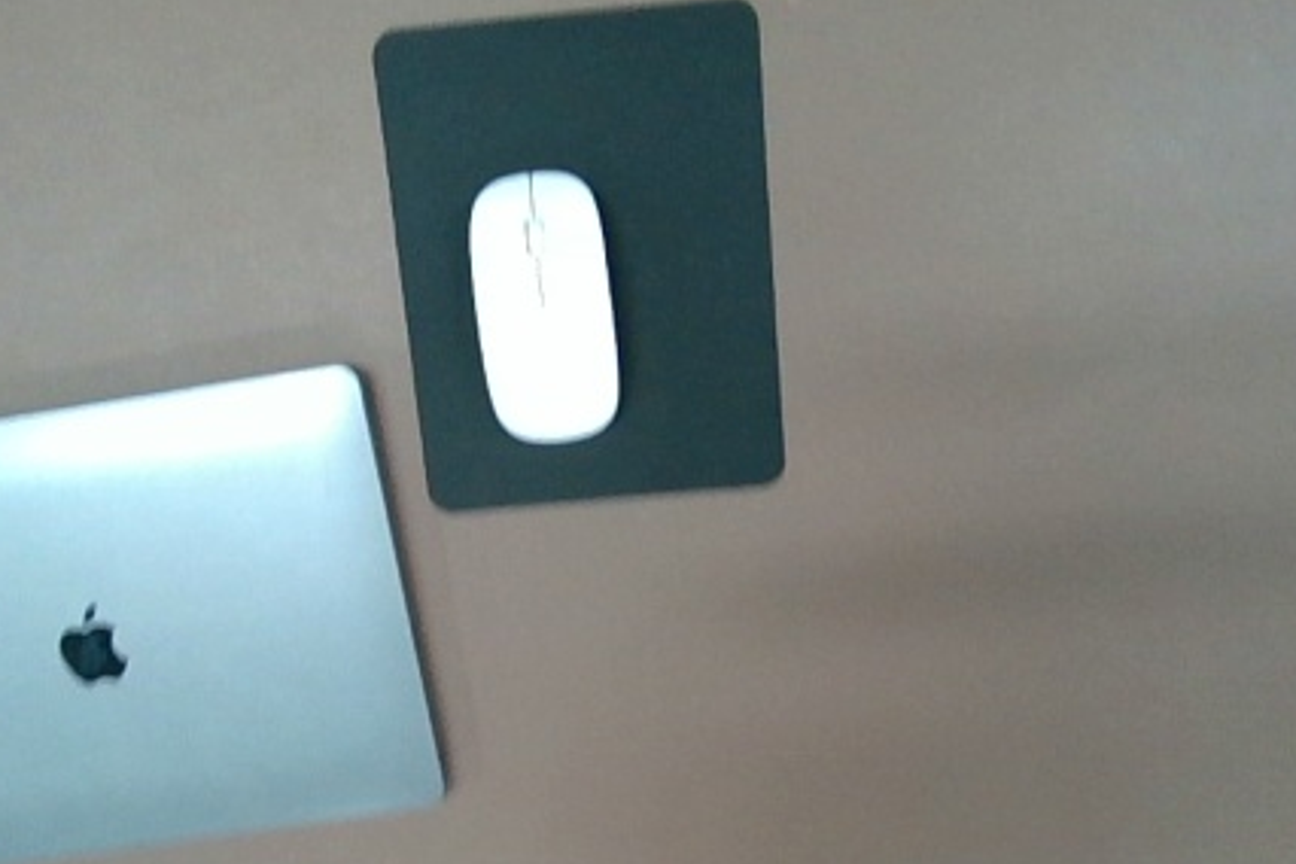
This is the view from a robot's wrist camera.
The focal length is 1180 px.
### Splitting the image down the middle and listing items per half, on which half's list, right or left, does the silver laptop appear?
left

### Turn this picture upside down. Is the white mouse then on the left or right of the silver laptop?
left

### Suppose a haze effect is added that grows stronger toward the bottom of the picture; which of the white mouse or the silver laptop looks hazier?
the silver laptop

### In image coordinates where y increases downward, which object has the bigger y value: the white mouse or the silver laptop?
the silver laptop

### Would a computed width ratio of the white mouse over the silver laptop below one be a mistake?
no

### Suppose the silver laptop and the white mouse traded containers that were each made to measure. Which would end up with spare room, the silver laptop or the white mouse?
the white mouse

